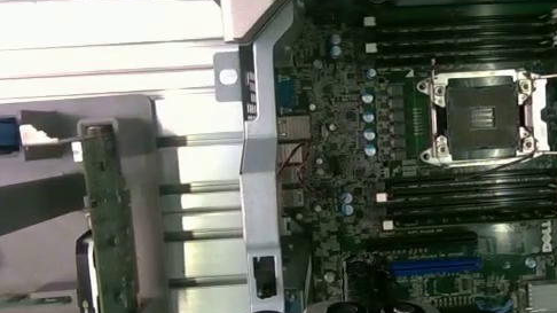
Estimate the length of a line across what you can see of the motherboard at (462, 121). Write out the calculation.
Actual size ≈ 24.3 cm
Opposite edges: (461, 6), (466, 308)
Apparent size = √((466 − 461)² + (308 − 6)²) = 302 px
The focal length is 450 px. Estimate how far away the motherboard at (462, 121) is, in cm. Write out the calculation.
Distance from the camera = focal length × actual size / apparent size = 450 × 24.3 / 302 = 36.2 cm
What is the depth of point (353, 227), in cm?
36.2
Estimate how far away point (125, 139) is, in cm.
33.8
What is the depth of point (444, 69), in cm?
35.9
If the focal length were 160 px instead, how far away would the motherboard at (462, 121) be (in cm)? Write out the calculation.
Distance from the camera = focal length × actual size / apparent size = 160 × 24.3 / 302 = 12.9 cm
